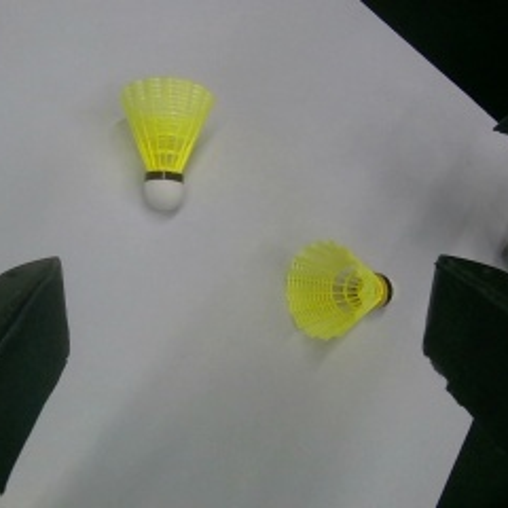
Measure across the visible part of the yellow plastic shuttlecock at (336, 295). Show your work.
Actual span ≈ 5.9 cm
Endpoints: (305, 250), (356, 323)
Apparent span = sqrt((356 - 305)^2 + (323 - 250)^2) = 89 px
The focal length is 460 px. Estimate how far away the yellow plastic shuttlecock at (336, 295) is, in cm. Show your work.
Distance from the camera = focal length * actual span / apparent span = 460 * 5.9 / 89 = 30.5 cm
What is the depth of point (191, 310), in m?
0.30
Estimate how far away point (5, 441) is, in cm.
6.7
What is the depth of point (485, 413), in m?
0.08
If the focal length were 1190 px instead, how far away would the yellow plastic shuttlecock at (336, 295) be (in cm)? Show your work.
Distance from the camera = focal length * actual span / apparent span = 1190 * 5.9 / 89 = 78.9 cm
